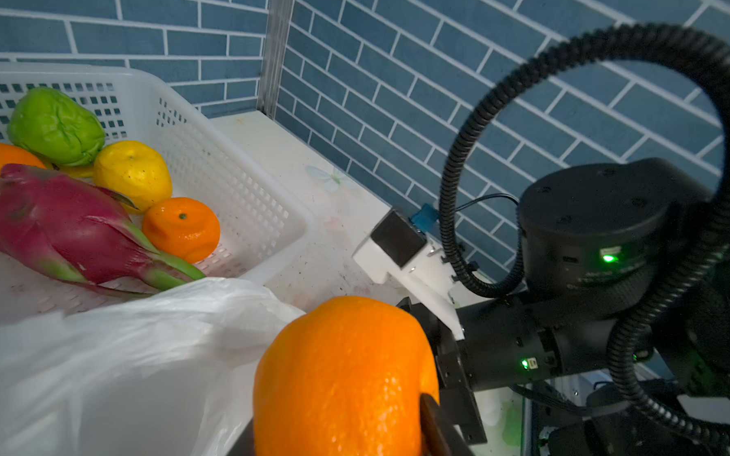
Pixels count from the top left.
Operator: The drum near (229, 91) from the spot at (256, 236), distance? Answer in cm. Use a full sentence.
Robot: I can't find the drum in this picture.
Operator: Where in the image do you see a dragon fruit, and how far from the camera (in cm)?
Robot: (58, 222), 20.3cm
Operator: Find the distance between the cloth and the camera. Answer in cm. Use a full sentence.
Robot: No cloth in view, so I can't say.
